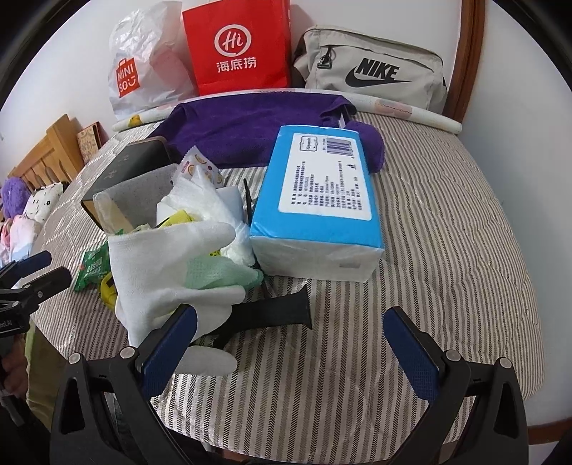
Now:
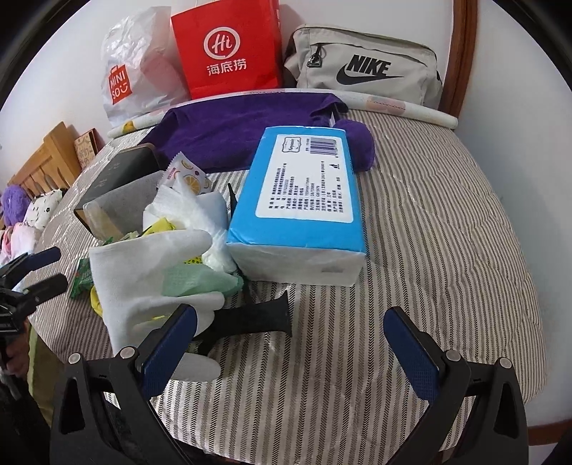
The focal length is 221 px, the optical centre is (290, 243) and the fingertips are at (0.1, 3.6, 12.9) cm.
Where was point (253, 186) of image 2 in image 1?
[273, 182]
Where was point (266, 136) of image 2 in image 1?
[282, 134]
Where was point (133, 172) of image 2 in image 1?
[143, 165]
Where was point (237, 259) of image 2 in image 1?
[258, 253]
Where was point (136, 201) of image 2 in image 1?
[147, 193]
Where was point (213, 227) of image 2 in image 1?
[234, 221]
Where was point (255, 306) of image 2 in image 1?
[272, 300]
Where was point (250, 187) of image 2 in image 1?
[270, 183]
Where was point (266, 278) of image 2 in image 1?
[284, 273]
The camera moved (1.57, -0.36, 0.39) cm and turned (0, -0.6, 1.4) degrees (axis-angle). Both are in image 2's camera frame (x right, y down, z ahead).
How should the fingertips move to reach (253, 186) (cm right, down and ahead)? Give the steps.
In image 1: (273, 182)
Lens distortion: small
With the camera's turn undone = (273, 182) rotated by (0, 0.6, -1.4) degrees = (274, 182)
Disparity in x = 274 - 253 = 21 px
Pixels from centre = 274 - 290 = -16 px
Depth = (focal length · move right - pixels from centre · move ahead) / disparity = (221 · 1.57 - (-16) · 0.39) / 21 = (346.97 - (-6.24)) / 21 = 353.21 / 21 = 16.8 cm
Right of the camera ≈ -2.9 cm
Down from the camera ≈ -4.5 cm
Offset = (right, down, depth) - fingertips = (-2.9, -4.5, 16.8) - (0.1, 3.6, 12.9) = (-3.0, -8.1, 3.9) cm
Would closing now pinch that exact spot? no
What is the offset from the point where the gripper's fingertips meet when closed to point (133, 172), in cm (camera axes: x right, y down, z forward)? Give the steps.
In image 1: (143, 165)
Lens distortion: too large to triangulate
Depth ≈ 20.4 cm
Right of the camera ≈ -18.7 cm
Down from the camera ≈ -8.4 cm
Offset = (right, down, depth) - fingertips = (-18.7, -8.4, 20.4) - (0.1, 3.6, 12.9) = (-18.8, -12.0, 7.5) cm
Would closing now pinch that exact spot? no
